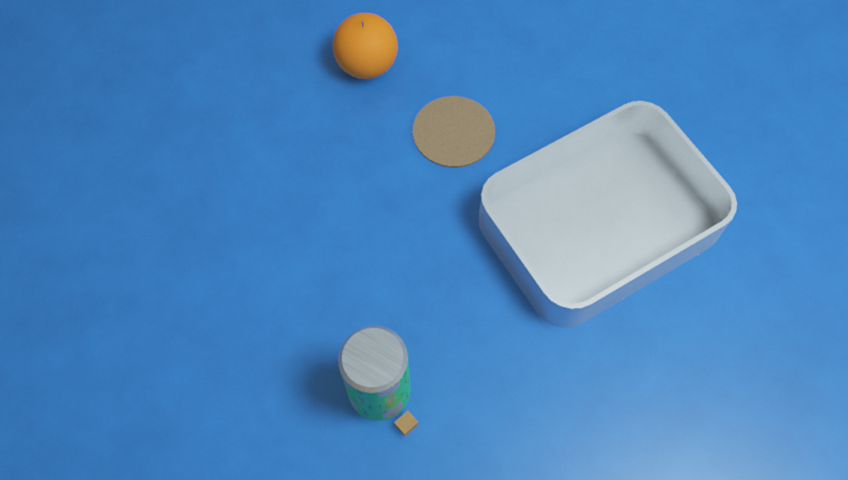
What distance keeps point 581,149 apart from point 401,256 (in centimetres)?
25.3

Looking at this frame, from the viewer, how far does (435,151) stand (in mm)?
1029

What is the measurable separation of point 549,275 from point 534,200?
0.097 meters

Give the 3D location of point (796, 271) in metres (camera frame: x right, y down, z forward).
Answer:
(0.424, 0.036, 0.962)

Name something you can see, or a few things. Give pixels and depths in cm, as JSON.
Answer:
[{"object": "coaster", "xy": [453, 131], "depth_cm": 104.1}, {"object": "block", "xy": [406, 423], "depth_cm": 87.9}]

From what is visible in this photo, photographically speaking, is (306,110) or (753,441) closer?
(753,441)

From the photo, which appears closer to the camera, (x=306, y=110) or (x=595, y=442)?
(x=595, y=442)

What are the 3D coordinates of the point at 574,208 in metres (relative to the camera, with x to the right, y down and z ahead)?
(0.177, -0.037, 0.995)

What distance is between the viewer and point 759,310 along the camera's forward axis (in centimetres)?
94.3

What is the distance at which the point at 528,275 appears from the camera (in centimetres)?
90.6

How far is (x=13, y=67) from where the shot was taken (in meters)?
1.092

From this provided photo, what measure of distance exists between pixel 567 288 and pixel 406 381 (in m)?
0.233

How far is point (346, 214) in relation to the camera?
3.272 ft

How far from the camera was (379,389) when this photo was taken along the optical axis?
785mm

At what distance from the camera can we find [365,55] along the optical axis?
3.349 ft

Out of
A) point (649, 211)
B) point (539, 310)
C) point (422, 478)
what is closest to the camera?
point (422, 478)

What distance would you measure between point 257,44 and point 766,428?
2.512 ft

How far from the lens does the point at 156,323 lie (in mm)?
941
